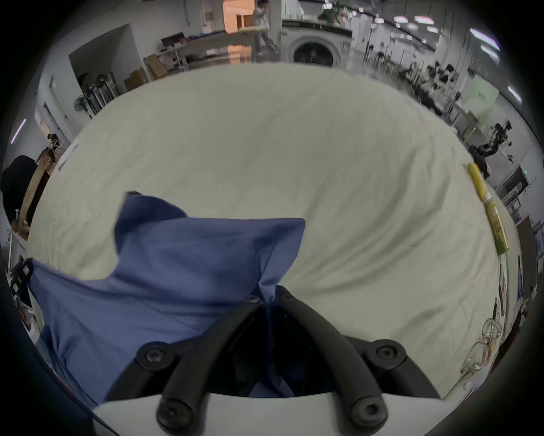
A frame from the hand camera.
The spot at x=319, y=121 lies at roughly 198 mm from the camera.
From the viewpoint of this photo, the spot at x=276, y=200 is 144 mm away.
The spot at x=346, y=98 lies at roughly 249 mm from the camera.
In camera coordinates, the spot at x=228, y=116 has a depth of 205 mm.
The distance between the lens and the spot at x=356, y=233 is 134 mm.
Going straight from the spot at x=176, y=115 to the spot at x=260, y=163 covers 221 mm.
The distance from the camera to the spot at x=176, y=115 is 224 mm.
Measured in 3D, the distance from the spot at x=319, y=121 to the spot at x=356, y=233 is 165 mm.
